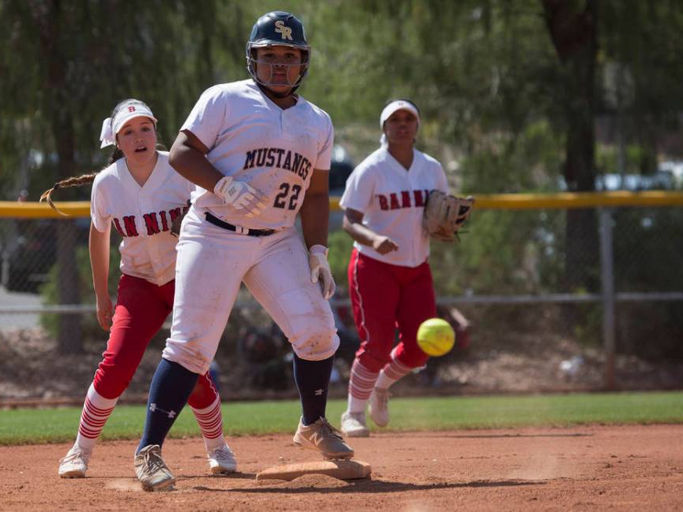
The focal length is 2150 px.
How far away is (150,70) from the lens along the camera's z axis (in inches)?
979

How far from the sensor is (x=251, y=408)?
19514 millimetres

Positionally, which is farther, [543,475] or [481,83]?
[481,83]

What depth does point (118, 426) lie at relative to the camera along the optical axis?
15801mm

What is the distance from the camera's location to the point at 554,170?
28272 mm

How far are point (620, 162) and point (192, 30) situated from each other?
18.6 ft

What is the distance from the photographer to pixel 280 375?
22.6 metres

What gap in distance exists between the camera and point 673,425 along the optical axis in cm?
1608

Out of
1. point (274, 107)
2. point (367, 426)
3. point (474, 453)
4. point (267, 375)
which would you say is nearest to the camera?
point (274, 107)

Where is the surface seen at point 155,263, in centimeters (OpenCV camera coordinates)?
(-94, 4, 1089)

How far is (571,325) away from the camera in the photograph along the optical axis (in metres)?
25.6

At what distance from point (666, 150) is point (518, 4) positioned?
285 centimetres

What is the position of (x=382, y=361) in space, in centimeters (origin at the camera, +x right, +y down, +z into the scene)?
(28, 73, 1484)

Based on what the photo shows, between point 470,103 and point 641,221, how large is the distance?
2653 mm

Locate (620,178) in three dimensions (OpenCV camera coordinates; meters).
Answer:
(3.56, -0.99, 27.41)

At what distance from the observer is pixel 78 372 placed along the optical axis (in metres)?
22.6

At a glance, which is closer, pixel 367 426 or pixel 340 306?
pixel 367 426

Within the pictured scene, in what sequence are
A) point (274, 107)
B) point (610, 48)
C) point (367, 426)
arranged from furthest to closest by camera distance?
point (610, 48), point (367, 426), point (274, 107)

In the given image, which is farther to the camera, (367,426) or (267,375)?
(267,375)

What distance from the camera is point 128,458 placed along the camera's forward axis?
1278cm

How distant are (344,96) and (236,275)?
2465 centimetres

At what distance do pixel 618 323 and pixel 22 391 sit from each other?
7319 mm

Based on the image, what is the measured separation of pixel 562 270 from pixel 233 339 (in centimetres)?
422
